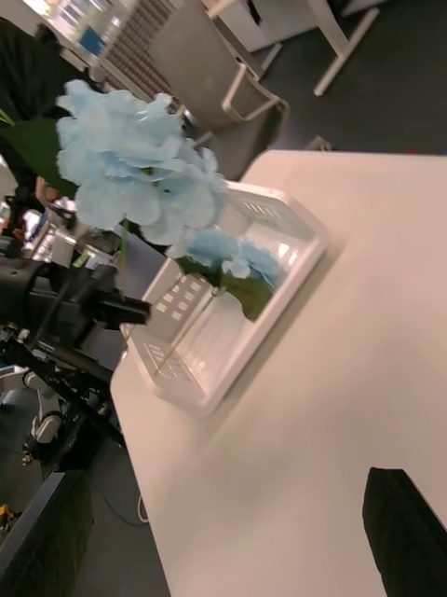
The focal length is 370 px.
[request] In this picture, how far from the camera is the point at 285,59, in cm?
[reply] Roughly 324.3 cm from the viewpoint.
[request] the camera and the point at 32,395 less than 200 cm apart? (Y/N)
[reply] N
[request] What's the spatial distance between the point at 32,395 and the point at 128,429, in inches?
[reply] Roughly 140.4 in.
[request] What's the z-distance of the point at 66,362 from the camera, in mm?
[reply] Maybe 1094 mm.
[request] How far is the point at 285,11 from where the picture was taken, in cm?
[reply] The camera is 311.4 cm from the point at 285,11.
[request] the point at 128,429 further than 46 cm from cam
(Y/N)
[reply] Y
